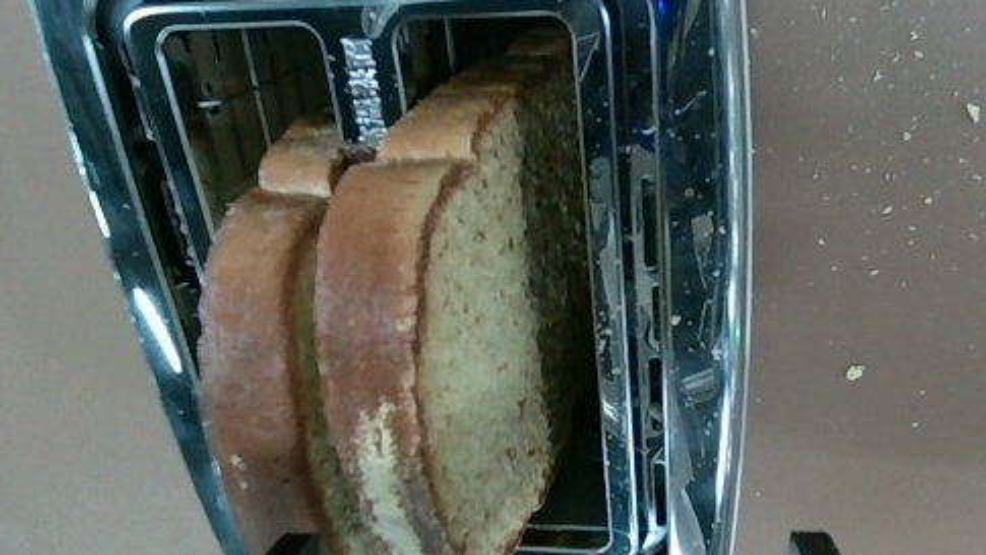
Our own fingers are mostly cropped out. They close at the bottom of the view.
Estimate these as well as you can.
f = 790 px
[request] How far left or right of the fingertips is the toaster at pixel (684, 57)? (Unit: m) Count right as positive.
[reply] +0.025
